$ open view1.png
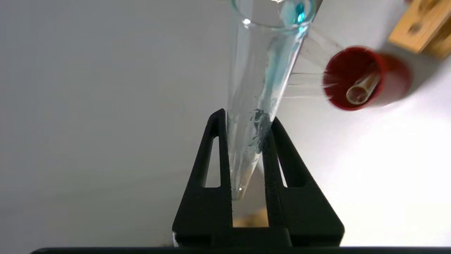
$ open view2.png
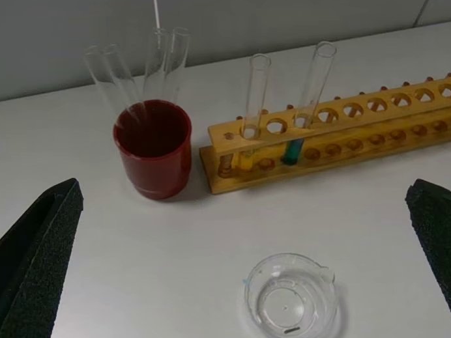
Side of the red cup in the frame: left.
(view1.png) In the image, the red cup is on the right.
